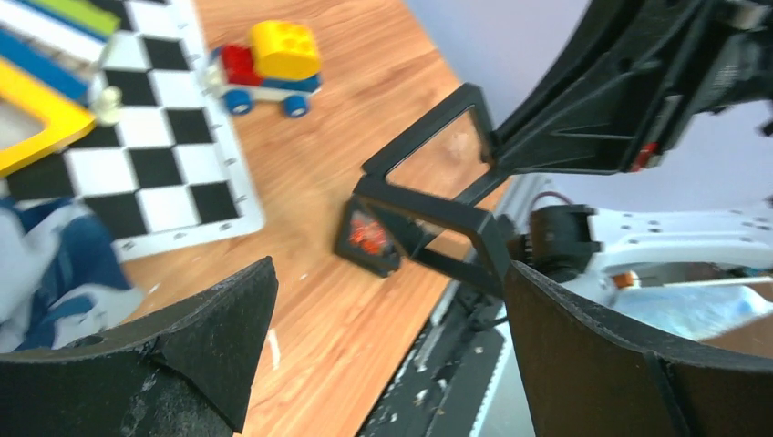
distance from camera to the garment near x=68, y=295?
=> 21.9 cm
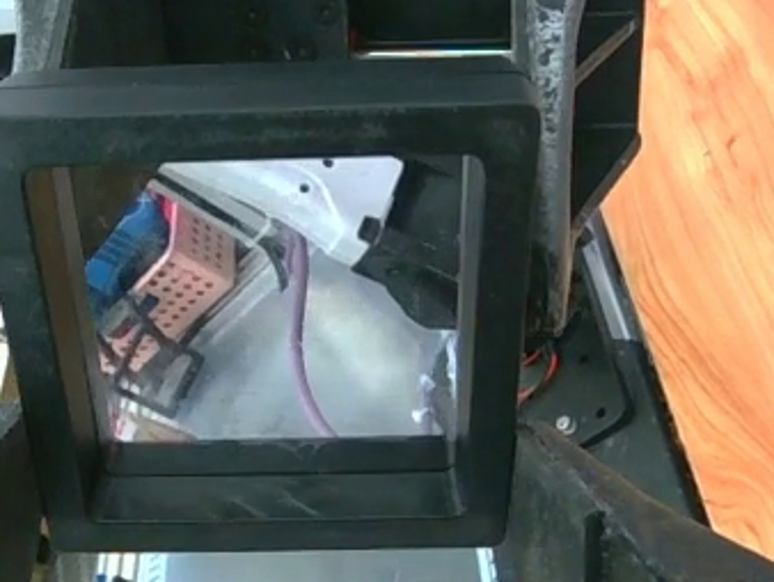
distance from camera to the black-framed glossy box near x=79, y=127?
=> 11.5 cm
